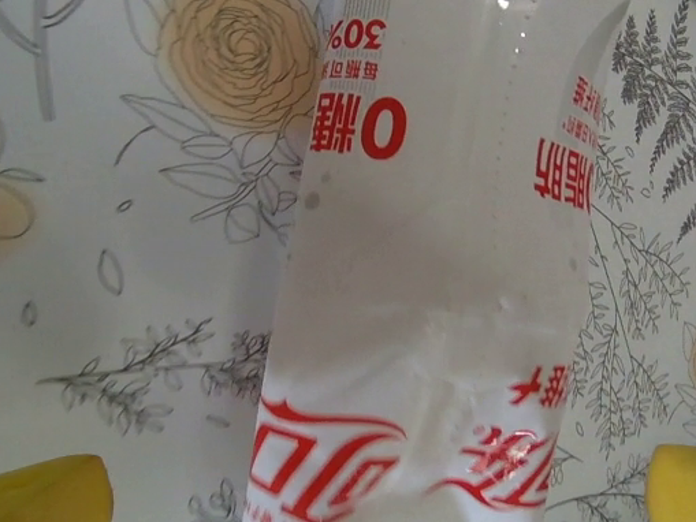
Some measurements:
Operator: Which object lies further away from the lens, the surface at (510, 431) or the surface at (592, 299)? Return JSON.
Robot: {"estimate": "surface at (592, 299)"}
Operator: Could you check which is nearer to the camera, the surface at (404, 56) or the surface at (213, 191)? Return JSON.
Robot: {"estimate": "surface at (404, 56)"}
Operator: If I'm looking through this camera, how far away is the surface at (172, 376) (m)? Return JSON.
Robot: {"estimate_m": 0.124}
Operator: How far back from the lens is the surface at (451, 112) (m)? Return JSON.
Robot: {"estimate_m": 0.104}
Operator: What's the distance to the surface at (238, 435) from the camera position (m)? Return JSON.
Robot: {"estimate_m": 0.130}
